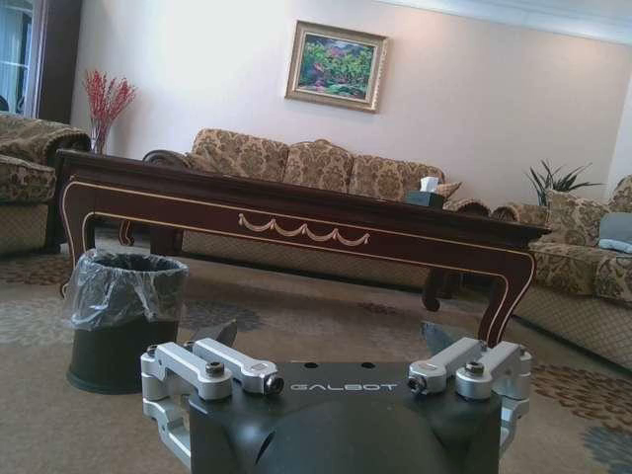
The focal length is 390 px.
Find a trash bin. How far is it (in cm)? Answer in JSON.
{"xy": [123, 296], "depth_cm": 76.5}
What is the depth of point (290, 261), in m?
2.498
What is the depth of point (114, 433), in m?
0.670
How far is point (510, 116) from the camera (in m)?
3.369
